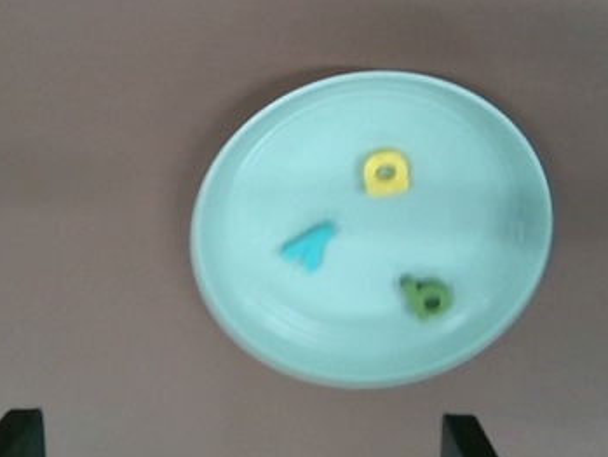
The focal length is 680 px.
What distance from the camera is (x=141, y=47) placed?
345 mm

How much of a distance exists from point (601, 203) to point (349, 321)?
165 mm

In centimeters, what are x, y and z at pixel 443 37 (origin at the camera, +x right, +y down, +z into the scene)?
(7.2, -9.9, 34.5)

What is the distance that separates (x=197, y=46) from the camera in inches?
13.57

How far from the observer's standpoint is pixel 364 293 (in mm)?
417

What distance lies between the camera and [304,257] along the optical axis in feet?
1.307

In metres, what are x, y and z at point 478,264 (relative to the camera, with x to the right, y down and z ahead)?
(0.103, 0.021, 0.402)

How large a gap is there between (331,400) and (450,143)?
0.198 meters

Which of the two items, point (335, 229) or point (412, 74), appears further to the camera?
point (335, 229)

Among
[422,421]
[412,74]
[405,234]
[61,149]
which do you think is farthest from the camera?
[422,421]

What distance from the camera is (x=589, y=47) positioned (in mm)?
349

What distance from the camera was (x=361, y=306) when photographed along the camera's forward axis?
16.56 inches

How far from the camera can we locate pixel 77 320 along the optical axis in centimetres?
42.9

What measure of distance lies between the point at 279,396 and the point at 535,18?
11.24 inches

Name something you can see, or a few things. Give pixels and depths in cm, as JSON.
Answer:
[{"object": "green plate", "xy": [256, 286], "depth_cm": 40.8}]

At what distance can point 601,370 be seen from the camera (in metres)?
0.454

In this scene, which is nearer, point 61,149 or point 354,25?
point 354,25

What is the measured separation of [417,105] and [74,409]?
1.009 feet
